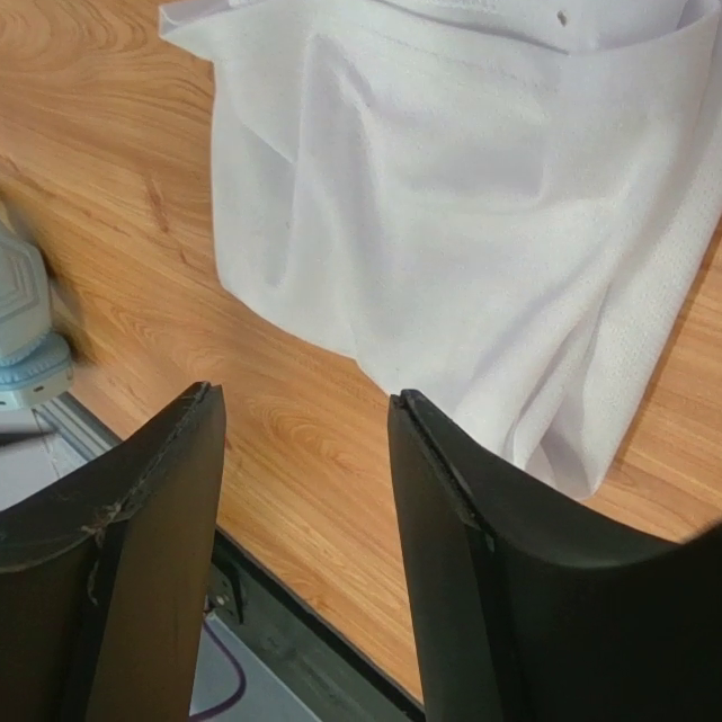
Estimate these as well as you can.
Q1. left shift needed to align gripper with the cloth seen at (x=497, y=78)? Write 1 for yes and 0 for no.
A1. 0

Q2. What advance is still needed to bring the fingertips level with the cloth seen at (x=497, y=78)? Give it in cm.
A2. ~11 cm

